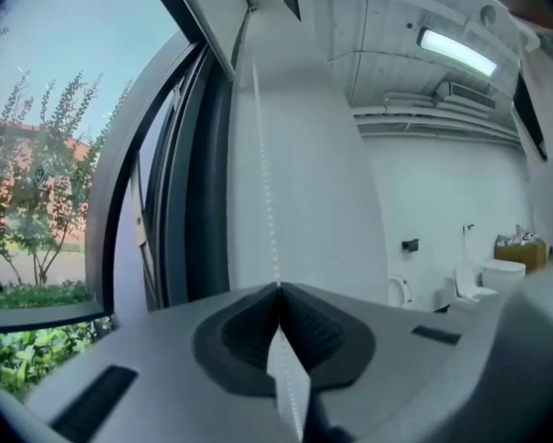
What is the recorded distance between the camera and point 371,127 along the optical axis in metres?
1.549

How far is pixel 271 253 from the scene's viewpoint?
21.2cm

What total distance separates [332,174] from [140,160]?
0.355 m

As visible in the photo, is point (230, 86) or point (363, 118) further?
point (363, 118)

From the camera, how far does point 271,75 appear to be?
0.251 metres

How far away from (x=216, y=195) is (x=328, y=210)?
16.1 centimetres

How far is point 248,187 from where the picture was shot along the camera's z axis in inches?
9.10

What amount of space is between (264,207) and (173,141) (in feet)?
0.545

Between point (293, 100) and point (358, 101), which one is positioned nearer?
point (293, 100)

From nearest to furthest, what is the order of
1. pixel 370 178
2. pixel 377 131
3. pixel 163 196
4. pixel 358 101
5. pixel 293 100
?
pixel 163 196, pixel 370 178, pixel 293 100, pixel 358 101, pixel 377 131

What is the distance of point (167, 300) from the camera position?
14.6cm

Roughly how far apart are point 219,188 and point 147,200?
0.471ft

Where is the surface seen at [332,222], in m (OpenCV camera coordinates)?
(0.075, 0.002, 0.196)

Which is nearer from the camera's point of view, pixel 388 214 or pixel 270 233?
pixel 270 233

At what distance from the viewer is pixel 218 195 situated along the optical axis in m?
0.216

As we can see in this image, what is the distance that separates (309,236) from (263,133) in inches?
7.50

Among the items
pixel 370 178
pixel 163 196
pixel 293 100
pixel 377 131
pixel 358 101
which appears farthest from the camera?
pixel 377 131

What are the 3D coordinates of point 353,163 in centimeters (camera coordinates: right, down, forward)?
(11.2, -8.4, 19.6)

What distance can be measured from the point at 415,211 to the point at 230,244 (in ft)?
7.168

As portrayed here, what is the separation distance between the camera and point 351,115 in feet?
0.663

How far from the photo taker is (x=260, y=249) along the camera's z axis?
0.708 ft

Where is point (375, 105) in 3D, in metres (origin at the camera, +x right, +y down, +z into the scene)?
(1.232, -1.420, 1.355)

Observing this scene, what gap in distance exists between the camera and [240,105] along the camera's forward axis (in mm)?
257
